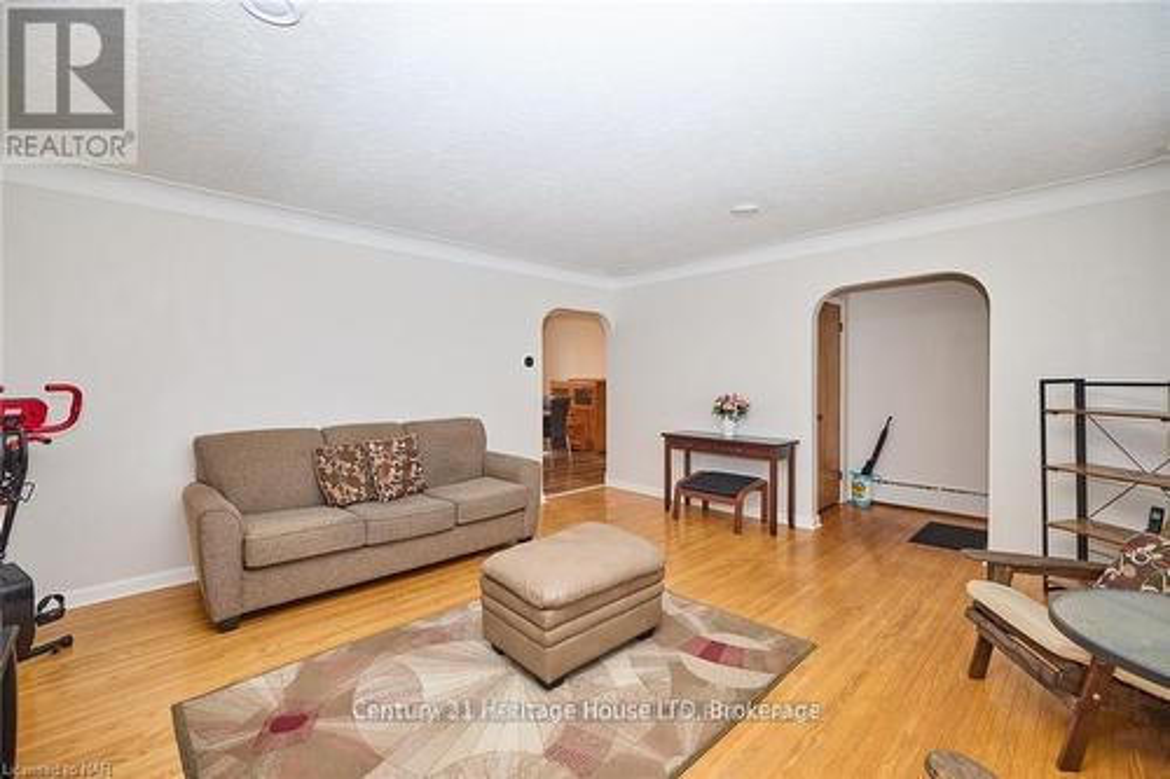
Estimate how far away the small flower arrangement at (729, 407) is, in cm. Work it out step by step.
Endpoints: (712, 407), (750, 407)
Actual size ≈ 37.7 cm
Size in the image = 750 − 712 = 38 px
Focal length ≈ 500 px
Distance = focal length × actual size / size in the image = 500 × 37.7 / 38 = 496.1 cm
